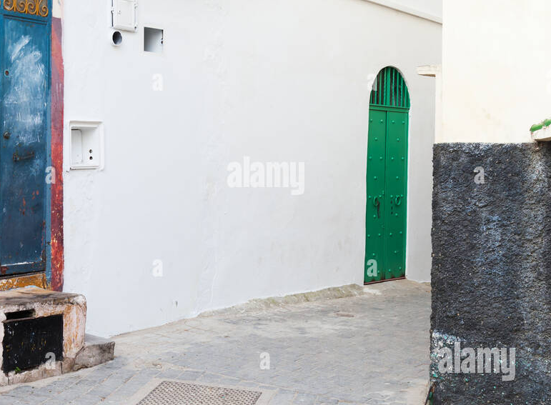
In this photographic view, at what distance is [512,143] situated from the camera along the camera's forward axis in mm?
5332

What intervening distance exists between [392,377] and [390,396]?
597 millimetres

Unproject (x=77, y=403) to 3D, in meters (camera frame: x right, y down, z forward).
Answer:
(-1.43, 1.46, 5.68)

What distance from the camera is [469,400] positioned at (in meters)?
5.44

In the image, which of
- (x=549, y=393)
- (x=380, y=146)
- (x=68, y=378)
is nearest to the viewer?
(x=549, y=393)

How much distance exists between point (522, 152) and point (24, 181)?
4.22 m

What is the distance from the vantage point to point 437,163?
557 centimetres

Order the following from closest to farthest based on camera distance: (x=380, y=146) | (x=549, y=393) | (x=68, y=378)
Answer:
(x=549, y=393), (x=68, y=378), (x=380, y=146)

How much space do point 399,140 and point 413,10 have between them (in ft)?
6.73

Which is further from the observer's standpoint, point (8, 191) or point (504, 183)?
point (8, 191)

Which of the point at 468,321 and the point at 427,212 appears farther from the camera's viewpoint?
the point at 427,212

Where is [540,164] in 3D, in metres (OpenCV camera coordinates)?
(1.75, -0.25, 5.23)

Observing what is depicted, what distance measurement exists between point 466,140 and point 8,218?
391cm

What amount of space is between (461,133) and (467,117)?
12cm

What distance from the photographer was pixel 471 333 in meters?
5.47

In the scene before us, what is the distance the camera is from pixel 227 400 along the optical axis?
6010mm

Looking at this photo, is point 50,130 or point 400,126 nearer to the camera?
point 50,130

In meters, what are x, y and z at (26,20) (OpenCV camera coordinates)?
(-2.19, -1.60, 6.91)

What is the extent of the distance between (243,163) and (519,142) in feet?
15.4

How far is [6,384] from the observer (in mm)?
5948

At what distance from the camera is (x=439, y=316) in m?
5.59

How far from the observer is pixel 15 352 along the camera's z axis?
6.02 metres

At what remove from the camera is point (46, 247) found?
7.18 meters
